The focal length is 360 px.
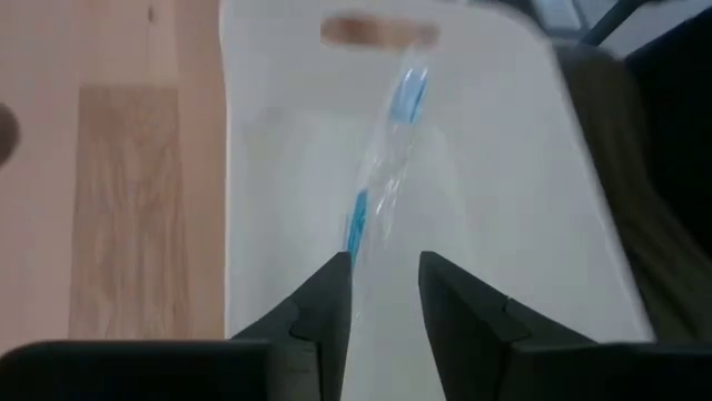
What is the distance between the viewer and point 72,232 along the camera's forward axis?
0.544 ft

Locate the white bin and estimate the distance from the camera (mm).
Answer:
(523,179), 237 mm

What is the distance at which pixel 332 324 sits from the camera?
65 mm

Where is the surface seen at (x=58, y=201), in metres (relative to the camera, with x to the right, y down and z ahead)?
(-0.142, -0.001, 0.168)

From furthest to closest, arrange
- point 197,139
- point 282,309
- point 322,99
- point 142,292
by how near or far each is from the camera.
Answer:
point 322,99
point 197,139
point 142,292
point 282,309

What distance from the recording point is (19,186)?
6.53 inches

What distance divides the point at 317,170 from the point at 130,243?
10.1 cm

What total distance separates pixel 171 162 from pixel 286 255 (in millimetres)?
78

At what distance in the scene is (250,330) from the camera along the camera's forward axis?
2.38 inches

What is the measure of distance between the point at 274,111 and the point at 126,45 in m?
0.09

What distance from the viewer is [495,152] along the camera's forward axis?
0.793 feet

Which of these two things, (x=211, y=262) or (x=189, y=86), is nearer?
(x=211, y=262)

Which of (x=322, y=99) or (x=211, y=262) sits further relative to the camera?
(x=322, y=99)

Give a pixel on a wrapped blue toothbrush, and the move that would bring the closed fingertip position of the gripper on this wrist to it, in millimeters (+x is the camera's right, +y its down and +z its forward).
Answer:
[384, 167], offset (6, -41, 111)

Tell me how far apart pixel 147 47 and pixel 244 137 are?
0.08 m

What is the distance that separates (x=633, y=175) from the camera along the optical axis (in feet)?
1.14

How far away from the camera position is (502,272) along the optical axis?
8.41 inches

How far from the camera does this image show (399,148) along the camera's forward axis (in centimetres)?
22.8

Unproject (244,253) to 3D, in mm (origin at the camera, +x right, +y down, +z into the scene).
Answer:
(-58, 25, 182)
